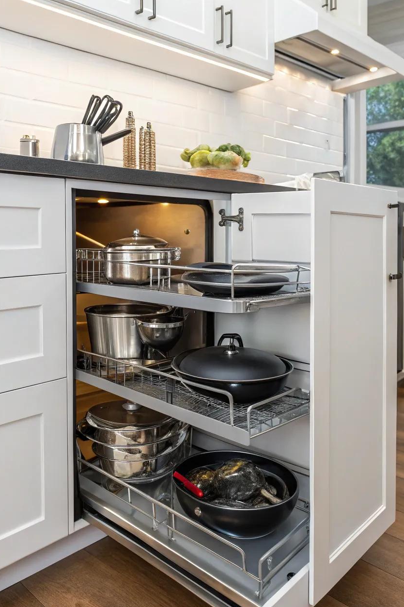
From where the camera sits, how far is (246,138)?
253 centimetres

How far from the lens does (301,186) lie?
1.85m

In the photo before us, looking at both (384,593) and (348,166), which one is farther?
(348,166)

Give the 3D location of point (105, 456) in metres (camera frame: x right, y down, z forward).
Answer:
(-0.25, 0.39, 1.34)

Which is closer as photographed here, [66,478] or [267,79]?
[66,478]

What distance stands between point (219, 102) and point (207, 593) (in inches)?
78.6

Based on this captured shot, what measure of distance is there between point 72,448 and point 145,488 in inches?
8.6

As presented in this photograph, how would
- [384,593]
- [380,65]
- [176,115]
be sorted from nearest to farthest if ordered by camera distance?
[384,593] < [176,115] < [380,65]

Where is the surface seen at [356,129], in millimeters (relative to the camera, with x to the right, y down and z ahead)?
(1012, -1138, 3503)

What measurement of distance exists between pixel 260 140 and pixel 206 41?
0.73 metres

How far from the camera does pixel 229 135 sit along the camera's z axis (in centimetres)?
244

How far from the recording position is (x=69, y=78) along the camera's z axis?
184 cm

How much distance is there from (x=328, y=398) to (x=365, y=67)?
7.53ft

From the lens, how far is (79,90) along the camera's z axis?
1868 mm

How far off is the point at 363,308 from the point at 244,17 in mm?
1476

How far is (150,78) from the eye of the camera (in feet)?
6.88

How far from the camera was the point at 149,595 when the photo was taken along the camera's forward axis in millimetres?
1237

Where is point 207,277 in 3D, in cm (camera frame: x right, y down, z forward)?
(1, -6, 114)

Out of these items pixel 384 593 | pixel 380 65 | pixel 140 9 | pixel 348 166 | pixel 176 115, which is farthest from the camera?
pixel 348 166

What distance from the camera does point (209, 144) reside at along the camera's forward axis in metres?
2.35

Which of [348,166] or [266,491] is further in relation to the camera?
[348,166]

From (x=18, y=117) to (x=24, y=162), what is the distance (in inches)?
27.9

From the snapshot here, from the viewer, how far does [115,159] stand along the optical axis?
78.2 inches
